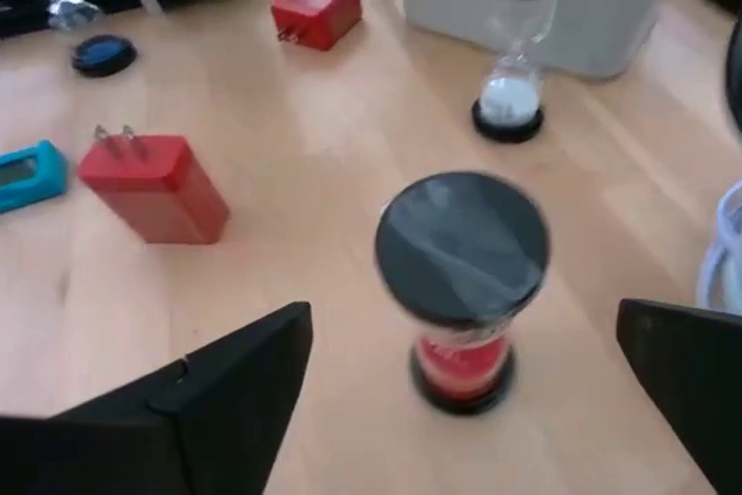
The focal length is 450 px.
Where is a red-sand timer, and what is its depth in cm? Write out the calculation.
Location: (462, 235)
Edges: (378, 266), (520, 309)
Size in the image = sqrt((520 - 378)^2 + (309 - 266)^2) = 148 px
Physical size: about 3.7 cm
Distance = focal length * physical size / size in the image = 450 * 3.7 / 148 = 11.2 cm
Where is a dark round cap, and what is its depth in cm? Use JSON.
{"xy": [105, 54], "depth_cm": 33.7}
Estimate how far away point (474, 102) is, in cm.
29.2
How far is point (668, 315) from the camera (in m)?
0.088
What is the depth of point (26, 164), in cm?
27.0
